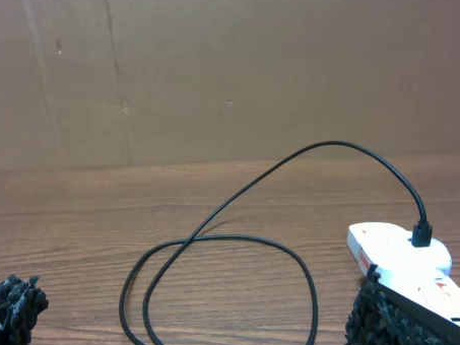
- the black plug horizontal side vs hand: right
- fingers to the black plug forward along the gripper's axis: 0.165 m
